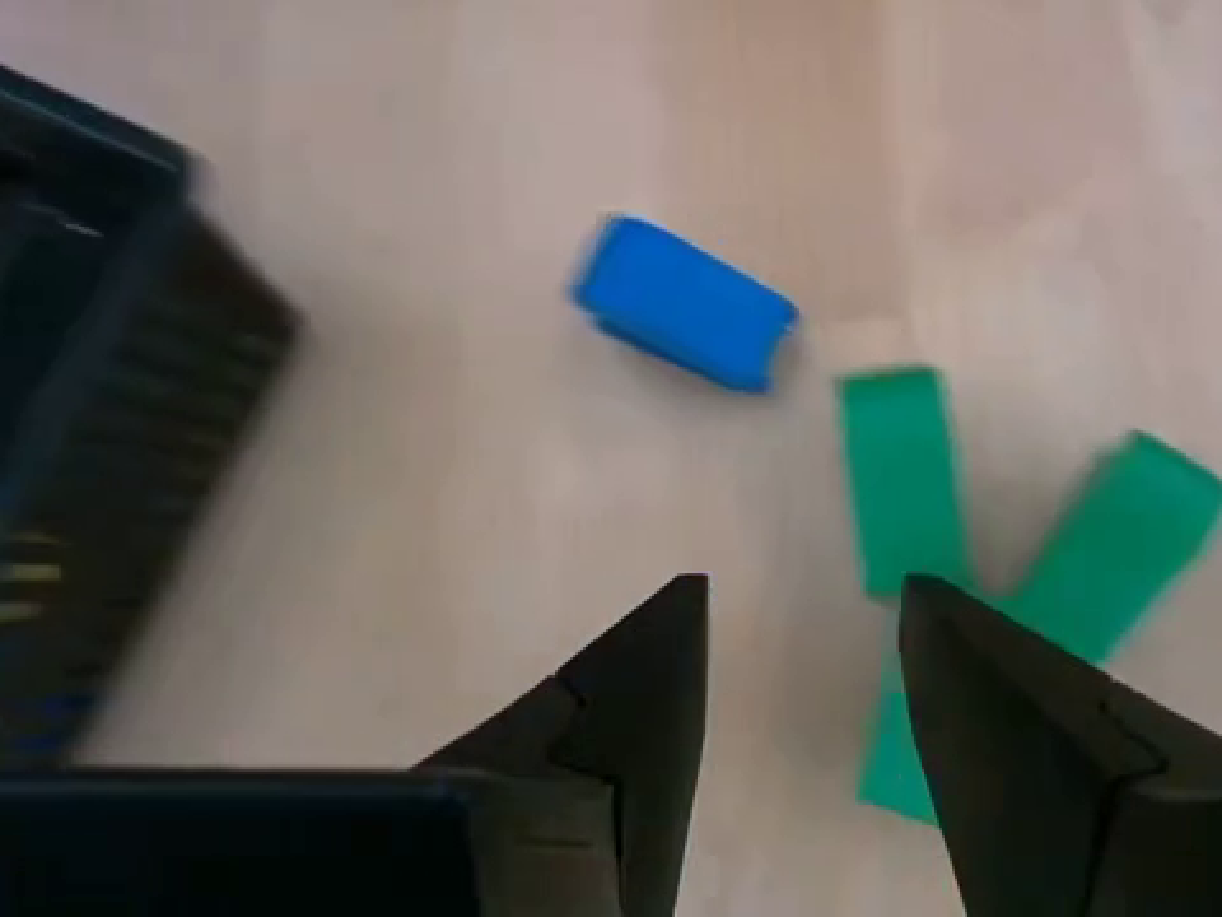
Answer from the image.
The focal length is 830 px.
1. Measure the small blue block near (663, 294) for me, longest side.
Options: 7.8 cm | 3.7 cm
3.7 cm
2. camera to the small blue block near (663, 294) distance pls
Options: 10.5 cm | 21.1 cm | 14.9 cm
14.9 cm
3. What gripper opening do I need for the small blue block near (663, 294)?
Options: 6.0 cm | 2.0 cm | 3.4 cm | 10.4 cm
2.0 cm
